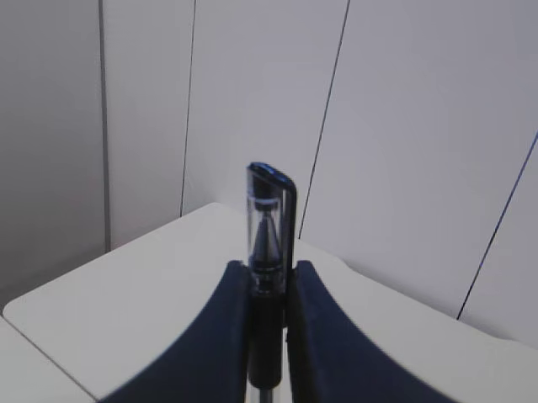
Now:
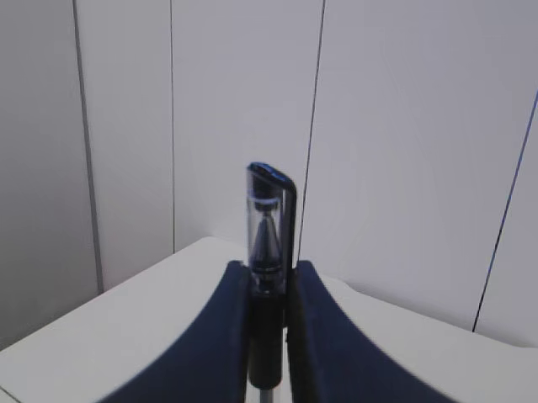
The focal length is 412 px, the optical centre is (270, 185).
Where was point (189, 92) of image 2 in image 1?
[209, 60]
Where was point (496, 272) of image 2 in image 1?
[487, 266]
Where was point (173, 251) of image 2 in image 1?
[180, 214]
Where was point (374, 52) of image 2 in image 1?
[397, 41]
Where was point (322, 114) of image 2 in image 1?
[339, 97]
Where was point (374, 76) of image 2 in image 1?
[394, 66]
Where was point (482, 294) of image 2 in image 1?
[471, 286]
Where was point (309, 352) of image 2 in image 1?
on the gripper
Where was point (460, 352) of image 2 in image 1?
[443, 336]
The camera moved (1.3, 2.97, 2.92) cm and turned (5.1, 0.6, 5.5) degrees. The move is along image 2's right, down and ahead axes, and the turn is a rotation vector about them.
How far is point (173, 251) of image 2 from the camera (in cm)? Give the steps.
Same point in image 1: (180, 214)
Lens distortion: small
Corrected for the turn = (180, 214) rotated by (-5.1, -0.6, -5.5) degrees = (179, 260)
Shift in y = 260 - 251 = 9 px, too small to triangulate
Depth: about 127.9 cm
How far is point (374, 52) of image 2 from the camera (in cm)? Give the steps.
Same point in image 1: (397, 41)
Lens distortion: small
Corrected for the turn = (397, 41) rotated by (-5.1, -0.6, -5.5) degrees = (377, 71)
Shift in y = 71 - 52 = 19 px
Pixels from centre = 71 - 185 = -114 px
Depth = (focal length * move down - pixels from centre * move ahead) / shift = (412 * 2.97 - (-114) * 2.92) / 19 = (1223.64 - (-332.88)) / 19 = 1556.52 / 19 = 81.9 cm
